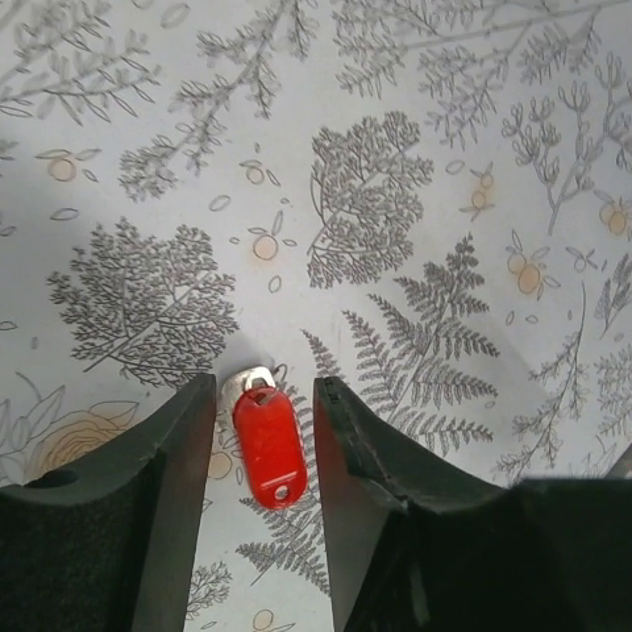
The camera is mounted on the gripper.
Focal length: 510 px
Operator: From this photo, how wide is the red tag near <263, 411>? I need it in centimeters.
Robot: 2.1 cm
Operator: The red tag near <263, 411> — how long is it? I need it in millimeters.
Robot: 46 mm
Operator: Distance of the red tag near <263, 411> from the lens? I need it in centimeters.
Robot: 18.1 cm
